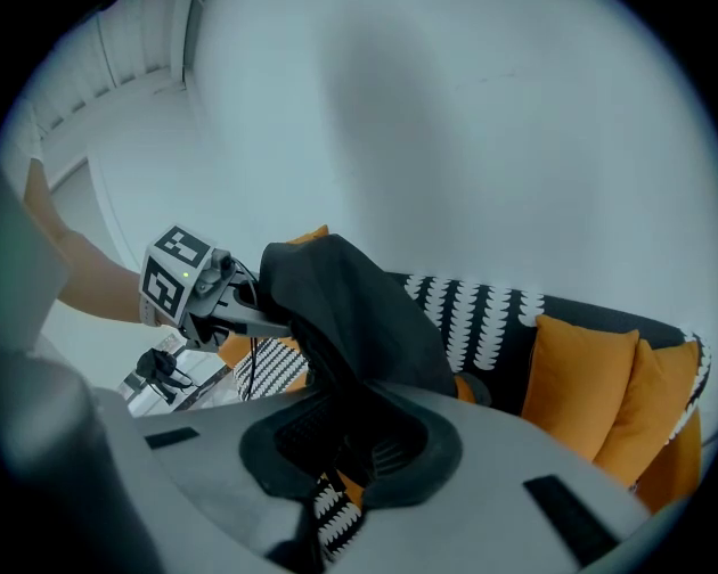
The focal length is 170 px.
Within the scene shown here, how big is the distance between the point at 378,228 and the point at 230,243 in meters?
1.280

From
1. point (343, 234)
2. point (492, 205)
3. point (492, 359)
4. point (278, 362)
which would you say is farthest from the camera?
point (278, 362)

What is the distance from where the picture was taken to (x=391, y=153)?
0.300 metres

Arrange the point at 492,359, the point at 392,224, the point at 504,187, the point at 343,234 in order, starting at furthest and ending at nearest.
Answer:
the point at 343,234 > the point at 392,224 > the point at 492,359 > the point at 504,187

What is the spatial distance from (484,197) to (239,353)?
1147 millimetres

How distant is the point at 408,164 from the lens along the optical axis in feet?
0.959

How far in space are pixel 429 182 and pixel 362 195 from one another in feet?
0.587

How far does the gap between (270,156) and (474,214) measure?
2.413 feet

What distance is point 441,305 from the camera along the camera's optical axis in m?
0.353

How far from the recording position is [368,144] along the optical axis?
31.5 cm

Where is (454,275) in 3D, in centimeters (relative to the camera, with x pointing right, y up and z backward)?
(21.6, 2.8, -36.2)

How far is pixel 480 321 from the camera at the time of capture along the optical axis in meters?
0.296

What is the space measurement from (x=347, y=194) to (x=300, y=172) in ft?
0.704

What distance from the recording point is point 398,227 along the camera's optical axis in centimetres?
39.9

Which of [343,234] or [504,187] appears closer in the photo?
[504,187]

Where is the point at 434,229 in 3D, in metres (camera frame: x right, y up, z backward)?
(0.160, 0.122, -0.338)

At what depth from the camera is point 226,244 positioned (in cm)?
112.3

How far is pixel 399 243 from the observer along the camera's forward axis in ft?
1.382

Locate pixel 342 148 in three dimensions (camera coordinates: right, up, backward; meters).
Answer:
(-0.042, 0.346, -0.363)

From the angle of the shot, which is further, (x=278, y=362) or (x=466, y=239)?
(x=278, y=362)

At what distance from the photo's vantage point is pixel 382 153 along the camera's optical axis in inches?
12.27

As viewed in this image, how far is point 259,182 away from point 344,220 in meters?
0.565
